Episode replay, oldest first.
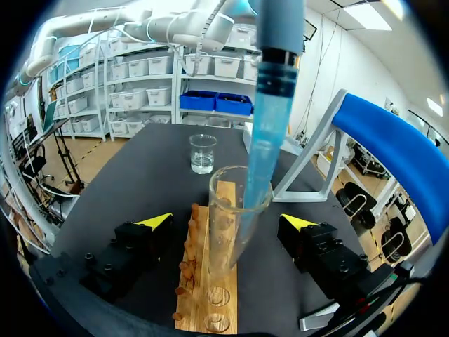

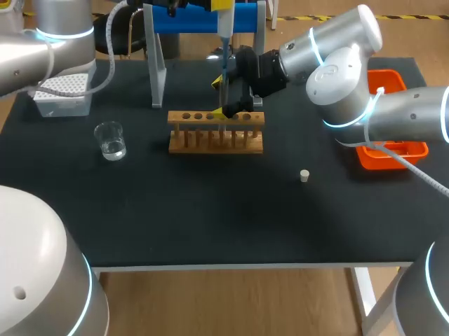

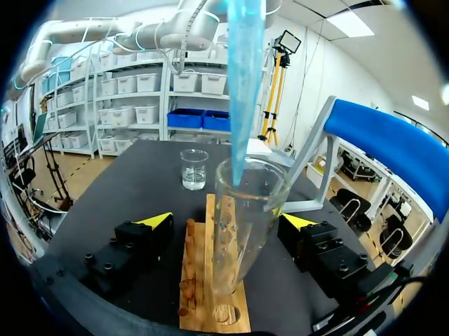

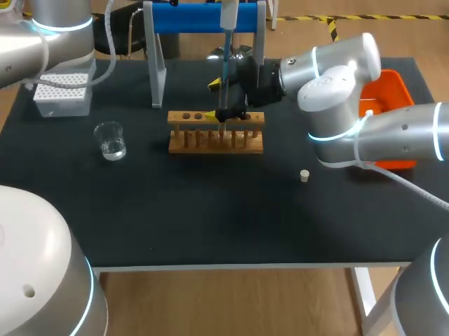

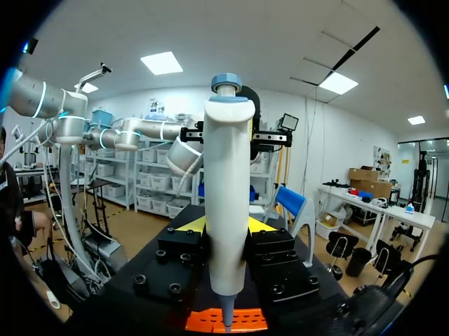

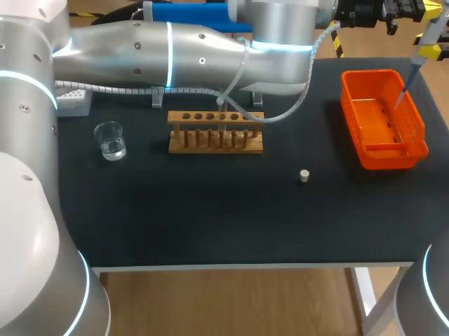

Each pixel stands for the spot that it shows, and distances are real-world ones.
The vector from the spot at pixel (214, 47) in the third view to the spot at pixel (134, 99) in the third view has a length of 1.40 meters.
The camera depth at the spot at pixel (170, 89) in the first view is 1.65 meters.
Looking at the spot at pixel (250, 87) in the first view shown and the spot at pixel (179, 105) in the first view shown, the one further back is the spot at pixel (250, 87) in the first view shown.
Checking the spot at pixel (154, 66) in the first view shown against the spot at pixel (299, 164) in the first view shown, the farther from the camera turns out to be the spot at pixel (154, 66) in the first view shown.
